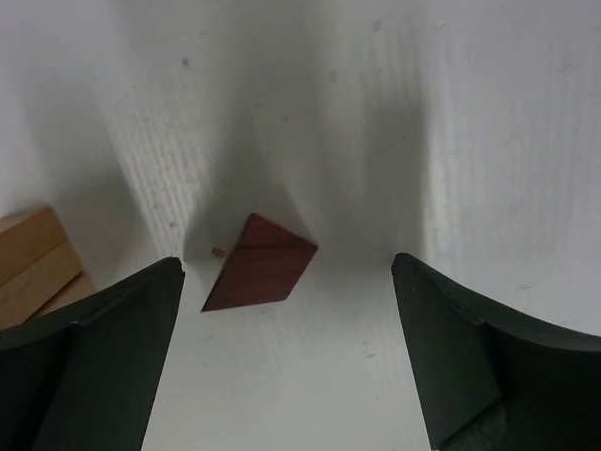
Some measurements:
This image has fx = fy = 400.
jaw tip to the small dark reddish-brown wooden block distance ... 1.1 centimetres.
